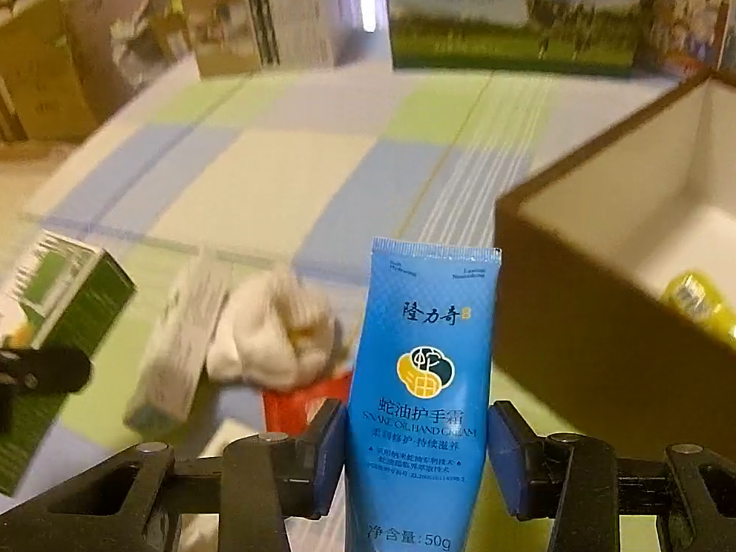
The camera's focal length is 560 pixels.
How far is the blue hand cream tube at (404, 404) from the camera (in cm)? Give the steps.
Physical size ≈ 3.4 cm
Opposite edges: (350, 400), (486, 410)
Size in the image = √((486 - 350)² + (410 - 400)²) = 136 px
Depth = focal length × physical size / size in the image = 560 × 3.4 / 136 = 14.0 cm
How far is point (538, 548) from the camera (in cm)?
24.1
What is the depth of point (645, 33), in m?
0.568
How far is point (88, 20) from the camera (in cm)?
102.2
